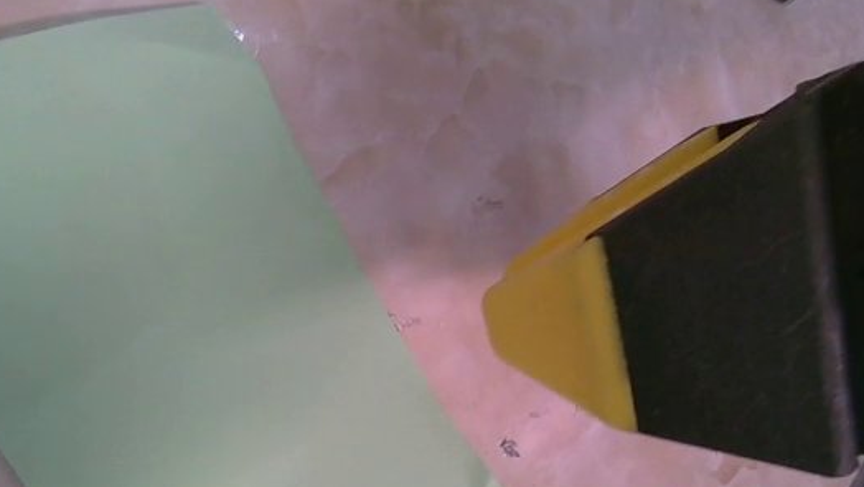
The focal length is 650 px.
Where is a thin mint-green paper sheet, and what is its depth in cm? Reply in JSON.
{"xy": [136, 284], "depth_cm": 14.7}
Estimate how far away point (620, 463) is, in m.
0.236
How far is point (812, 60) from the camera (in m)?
0.388
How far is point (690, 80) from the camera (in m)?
0.301
